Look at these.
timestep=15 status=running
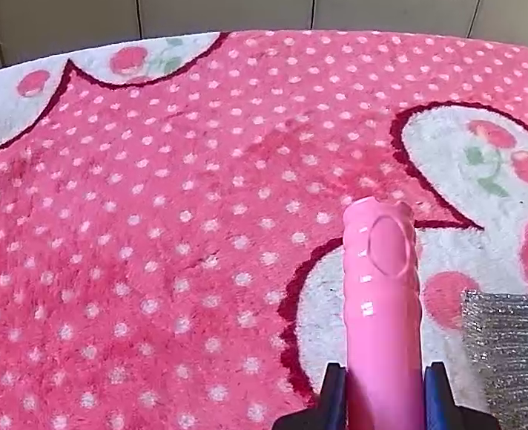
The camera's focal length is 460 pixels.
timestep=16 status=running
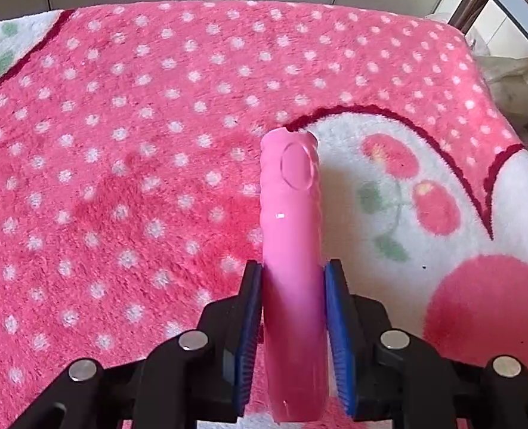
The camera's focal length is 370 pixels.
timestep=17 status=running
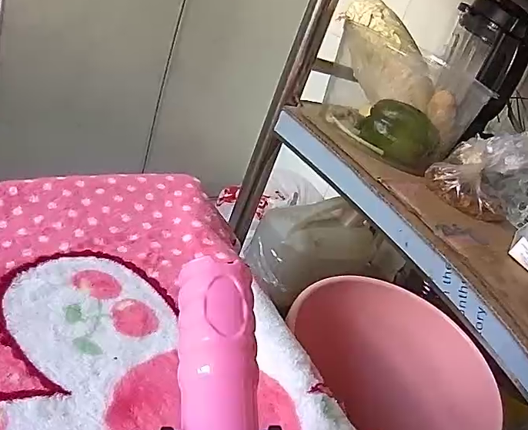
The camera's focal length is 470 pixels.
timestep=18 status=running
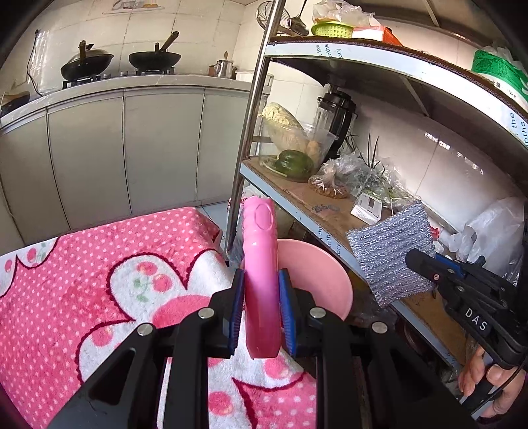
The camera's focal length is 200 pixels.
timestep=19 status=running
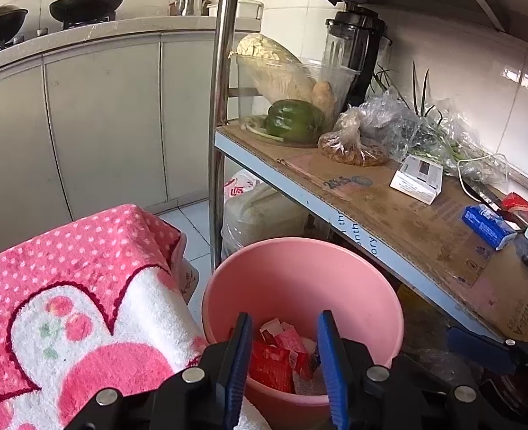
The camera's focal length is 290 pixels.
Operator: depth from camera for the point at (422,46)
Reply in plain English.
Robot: 539 mm from the camera.
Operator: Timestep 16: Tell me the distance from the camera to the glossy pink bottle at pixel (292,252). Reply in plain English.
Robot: 123 mm from the camera.
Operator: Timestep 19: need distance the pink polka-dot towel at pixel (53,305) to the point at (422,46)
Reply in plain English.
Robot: That's roughly 824 mm.
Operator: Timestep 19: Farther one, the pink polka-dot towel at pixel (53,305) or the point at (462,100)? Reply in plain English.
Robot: Probably the point at (462,100).
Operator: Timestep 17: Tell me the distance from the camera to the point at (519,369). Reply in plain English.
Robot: Estimated at 401 mm.
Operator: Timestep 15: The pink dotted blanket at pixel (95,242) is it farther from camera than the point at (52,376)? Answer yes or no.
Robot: yes
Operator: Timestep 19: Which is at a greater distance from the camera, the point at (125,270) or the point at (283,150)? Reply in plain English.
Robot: The point at (283,150) is the farther one.
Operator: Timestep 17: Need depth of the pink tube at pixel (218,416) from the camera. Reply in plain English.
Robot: Maybe 113 mm.
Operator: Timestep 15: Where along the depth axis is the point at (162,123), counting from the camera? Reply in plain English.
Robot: 285 mm or so.
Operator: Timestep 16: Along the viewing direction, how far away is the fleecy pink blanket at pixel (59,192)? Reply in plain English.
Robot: Close to 147 mm.
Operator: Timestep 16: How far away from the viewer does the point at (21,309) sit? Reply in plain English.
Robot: The depth is 123 mm.
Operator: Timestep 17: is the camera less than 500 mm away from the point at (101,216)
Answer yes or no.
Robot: yes
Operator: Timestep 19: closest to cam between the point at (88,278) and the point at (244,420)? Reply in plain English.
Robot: Pretty sure it's the point at (244,420).
